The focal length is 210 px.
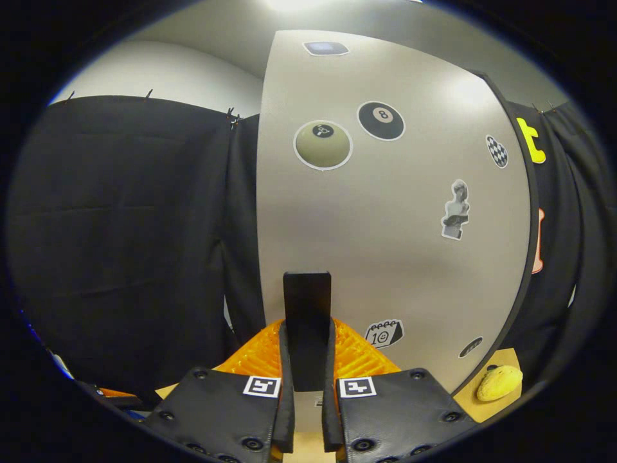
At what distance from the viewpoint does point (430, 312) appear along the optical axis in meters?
0.17

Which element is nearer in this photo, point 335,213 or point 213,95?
point 335,213

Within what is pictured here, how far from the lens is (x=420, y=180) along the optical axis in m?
0.17

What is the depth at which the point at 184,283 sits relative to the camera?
23.15 inches

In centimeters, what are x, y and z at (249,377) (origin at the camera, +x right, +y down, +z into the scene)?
(-2.7, 7.4, 6.7)

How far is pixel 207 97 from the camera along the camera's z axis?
3.329 feet

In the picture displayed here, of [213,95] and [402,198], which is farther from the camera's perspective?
[213,95]

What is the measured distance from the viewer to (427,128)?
6.46 inches

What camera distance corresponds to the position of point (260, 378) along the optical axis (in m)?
0.07

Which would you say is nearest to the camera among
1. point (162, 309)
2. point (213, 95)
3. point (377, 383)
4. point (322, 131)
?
point (377, 383)

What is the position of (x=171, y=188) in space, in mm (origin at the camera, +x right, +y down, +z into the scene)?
(-453, -167, 559)

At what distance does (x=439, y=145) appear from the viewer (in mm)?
165

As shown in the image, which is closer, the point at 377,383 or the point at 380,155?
the point at 377,383

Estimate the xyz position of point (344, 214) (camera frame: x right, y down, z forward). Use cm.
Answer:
(3.0, -1.6, 16.9)

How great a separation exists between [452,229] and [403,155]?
95 millimetres

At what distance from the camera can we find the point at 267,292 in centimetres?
16.2

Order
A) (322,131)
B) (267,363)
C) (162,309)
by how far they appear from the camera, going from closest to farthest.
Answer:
(267,363) < (322,131) < (162,309)

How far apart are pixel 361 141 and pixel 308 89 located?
8.6cm

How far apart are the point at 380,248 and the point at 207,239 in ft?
2.09

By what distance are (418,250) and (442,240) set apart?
3.0 cm

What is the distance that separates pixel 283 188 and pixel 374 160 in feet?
0.28

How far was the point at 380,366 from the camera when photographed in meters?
0.08

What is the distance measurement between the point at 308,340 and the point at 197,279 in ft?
2.06
